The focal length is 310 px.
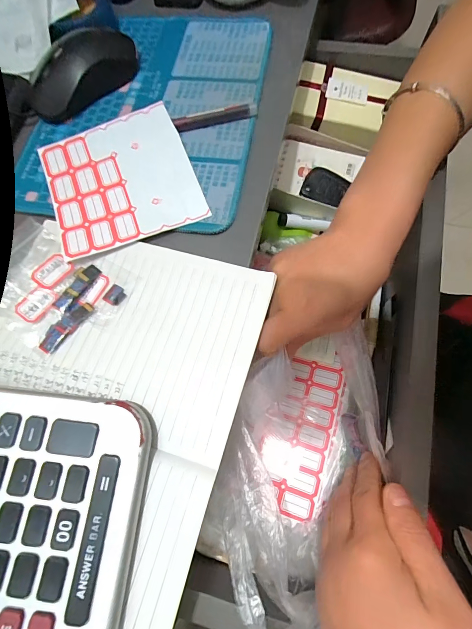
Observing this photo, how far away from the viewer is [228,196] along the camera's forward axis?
0.252m

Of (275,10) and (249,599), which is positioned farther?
(275,10)

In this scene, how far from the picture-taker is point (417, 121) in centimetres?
23.0

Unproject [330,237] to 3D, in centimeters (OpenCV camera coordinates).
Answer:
(7.2, -5.9, 23.4)

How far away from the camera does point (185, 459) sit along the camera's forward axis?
19.3 centimetres

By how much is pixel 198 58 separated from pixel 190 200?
16.0 centimetres

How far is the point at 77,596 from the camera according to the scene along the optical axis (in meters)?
0.156

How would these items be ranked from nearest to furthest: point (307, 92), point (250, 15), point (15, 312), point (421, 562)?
point (421, 562)
point (15, 312)
point (250, 15)
point (307, 92)

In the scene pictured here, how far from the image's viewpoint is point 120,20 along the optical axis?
335 millimetres

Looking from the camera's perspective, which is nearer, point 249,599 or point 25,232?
point 249,599

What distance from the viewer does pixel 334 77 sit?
377 millimetres

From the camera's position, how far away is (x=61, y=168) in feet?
0.870

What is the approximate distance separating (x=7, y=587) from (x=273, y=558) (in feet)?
0.490

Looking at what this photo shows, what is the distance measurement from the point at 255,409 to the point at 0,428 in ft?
0.654

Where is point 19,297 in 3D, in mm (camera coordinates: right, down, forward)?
(-158, -12, 225)

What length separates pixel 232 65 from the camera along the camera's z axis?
0.300 m

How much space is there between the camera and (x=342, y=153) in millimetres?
372

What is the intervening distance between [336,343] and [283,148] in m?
0.251

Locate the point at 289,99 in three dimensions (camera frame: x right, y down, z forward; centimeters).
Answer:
(7.5, -29.8, 42.6)

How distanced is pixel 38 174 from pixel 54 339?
0.163m

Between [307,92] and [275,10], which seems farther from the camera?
[307,92]

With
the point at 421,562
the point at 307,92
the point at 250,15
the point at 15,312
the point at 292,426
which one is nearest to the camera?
the point at 421,562

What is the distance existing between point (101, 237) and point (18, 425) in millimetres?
142
